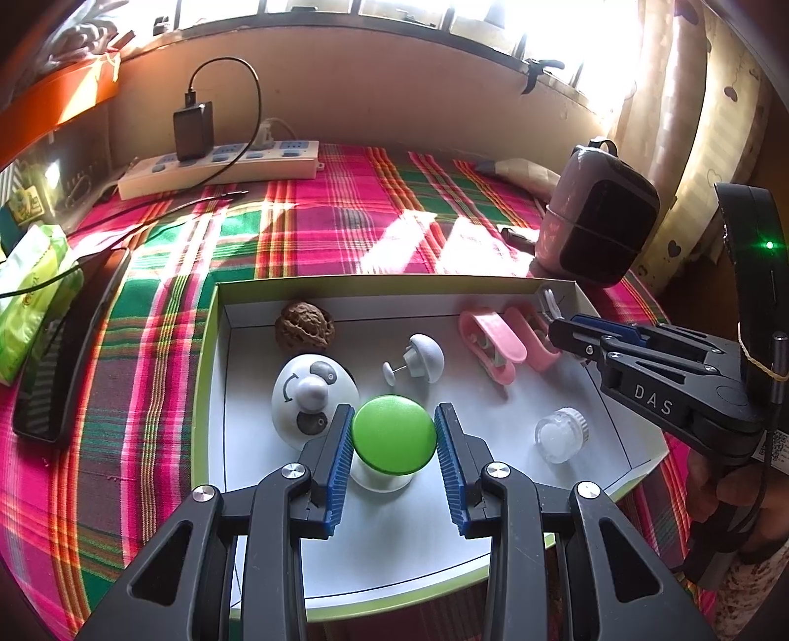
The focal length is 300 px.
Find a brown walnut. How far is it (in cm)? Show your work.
Location: (304, 326)
Edge pixels: (275, 329), (334, 325)
Size in pixels = √((334 − 275)² + (329 − 325)²) = 59 px
True size ≈ 2.9 cm
Distance from the camera = focal length × true size / size in pixels = 300 × 2.9 / 59 = 14.7 cm
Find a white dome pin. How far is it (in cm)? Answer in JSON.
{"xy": [420, 356], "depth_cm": 14.5}
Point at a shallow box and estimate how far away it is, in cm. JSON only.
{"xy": [394, 283], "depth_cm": 16.2}
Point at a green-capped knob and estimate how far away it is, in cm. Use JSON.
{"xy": [394, 437], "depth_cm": 10.6}
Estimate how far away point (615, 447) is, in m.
0.155
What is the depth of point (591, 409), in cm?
17.2
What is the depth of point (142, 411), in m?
0.116
